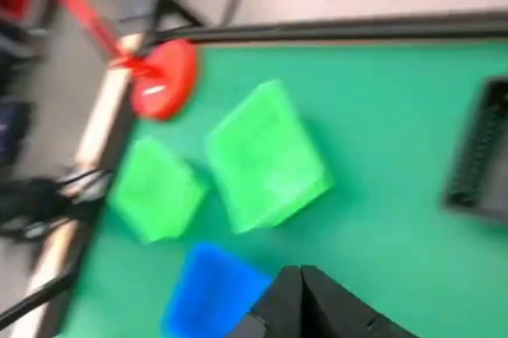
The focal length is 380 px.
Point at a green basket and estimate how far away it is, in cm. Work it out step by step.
Pixel: (271, 173)
Opposite edges: (233, 111), (289, 217)
Span in pixels = √((289 − 233)² + (217 − 111)²) = 120 px
Actual span ≈ 14.9 cm
Distance = focal length × actual span / span in pixels = 380 × 14.9 / 120 = 47.2 cm
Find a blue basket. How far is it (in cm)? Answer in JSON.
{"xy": [220, 287], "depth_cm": 48.1}
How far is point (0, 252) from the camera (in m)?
2.412
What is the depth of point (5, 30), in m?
3.249
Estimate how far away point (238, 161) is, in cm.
49.9
